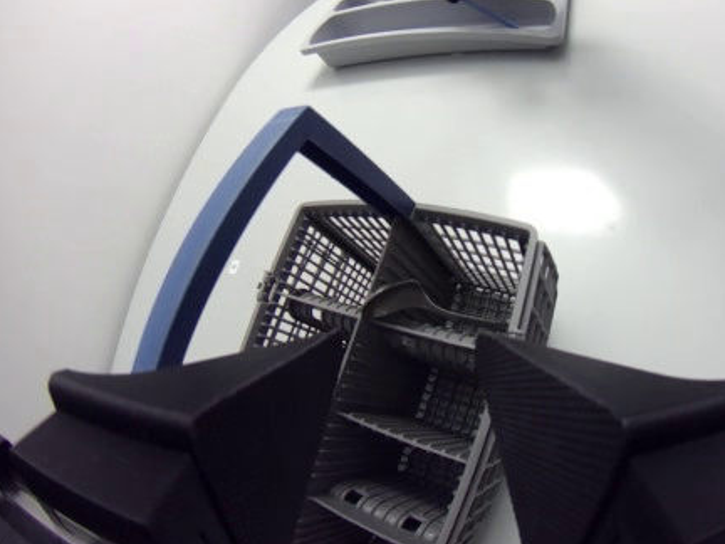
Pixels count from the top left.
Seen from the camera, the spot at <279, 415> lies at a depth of 0.072 m.
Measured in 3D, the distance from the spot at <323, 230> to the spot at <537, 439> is 0.196 m.
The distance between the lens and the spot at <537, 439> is 0.066 m.
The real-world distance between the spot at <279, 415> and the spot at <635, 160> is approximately 0.321 m.
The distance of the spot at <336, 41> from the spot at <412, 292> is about 0.402 m.
